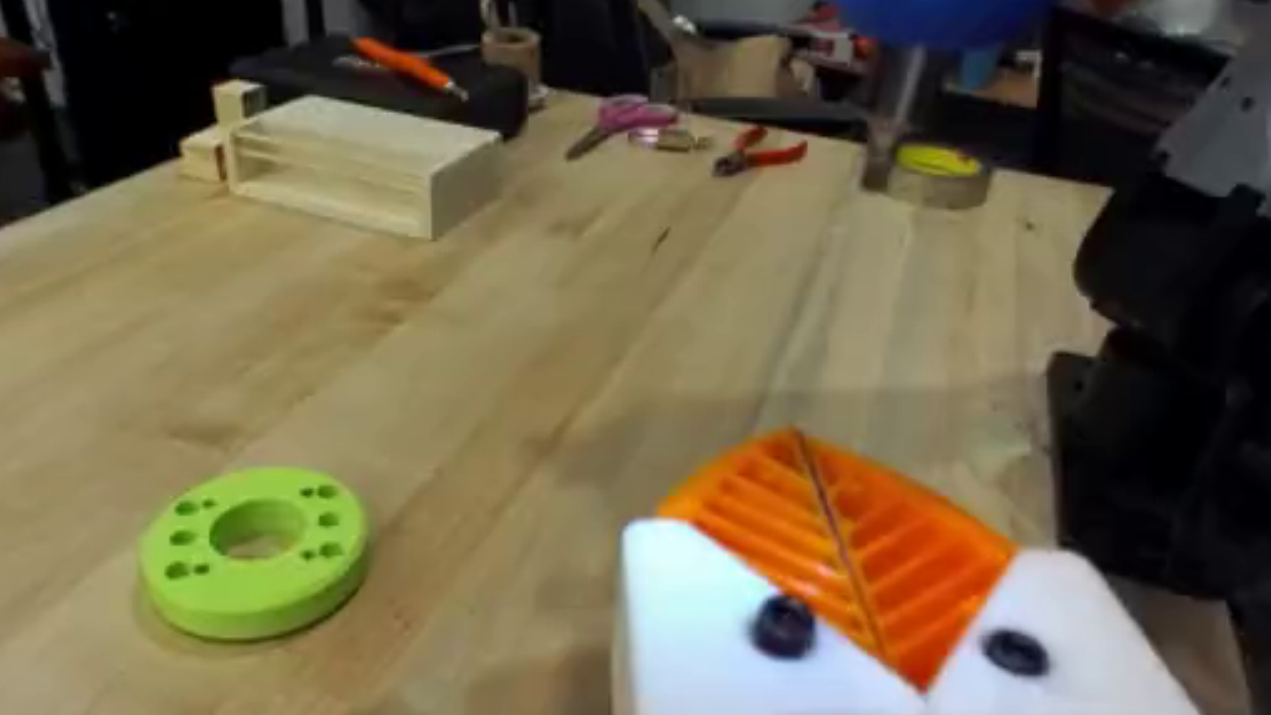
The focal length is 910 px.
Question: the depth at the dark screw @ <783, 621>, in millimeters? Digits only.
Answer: 112

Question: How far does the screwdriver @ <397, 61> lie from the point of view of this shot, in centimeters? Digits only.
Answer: 81.2

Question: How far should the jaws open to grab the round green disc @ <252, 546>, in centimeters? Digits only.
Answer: 8.7

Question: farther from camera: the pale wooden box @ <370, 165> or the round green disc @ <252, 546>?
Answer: pale wooden box

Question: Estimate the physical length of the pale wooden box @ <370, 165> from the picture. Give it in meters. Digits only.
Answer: 0.212

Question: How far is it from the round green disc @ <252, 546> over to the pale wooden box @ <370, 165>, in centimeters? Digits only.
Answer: 36.9

